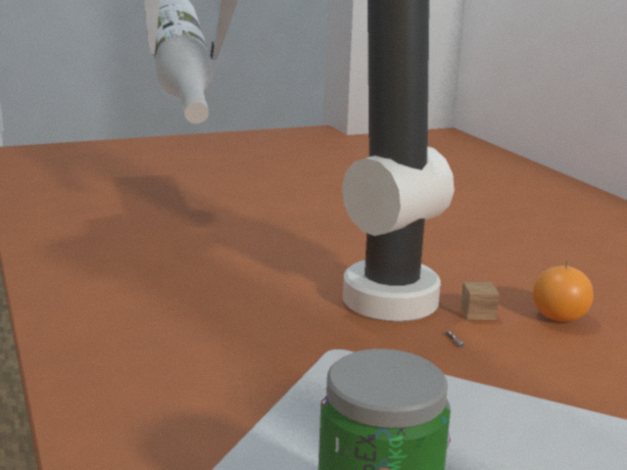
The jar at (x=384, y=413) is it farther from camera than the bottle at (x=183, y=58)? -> No
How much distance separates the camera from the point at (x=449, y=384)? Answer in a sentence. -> The point at (x=449, y=384) appears at a camera distance of 79.9 cm.
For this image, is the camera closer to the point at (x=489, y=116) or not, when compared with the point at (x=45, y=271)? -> No
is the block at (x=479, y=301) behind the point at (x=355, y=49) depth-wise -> No
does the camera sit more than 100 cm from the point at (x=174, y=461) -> No
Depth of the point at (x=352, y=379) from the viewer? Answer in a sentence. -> The image puts the point at (x=352, y=379) at a depth of 53.5 cm.
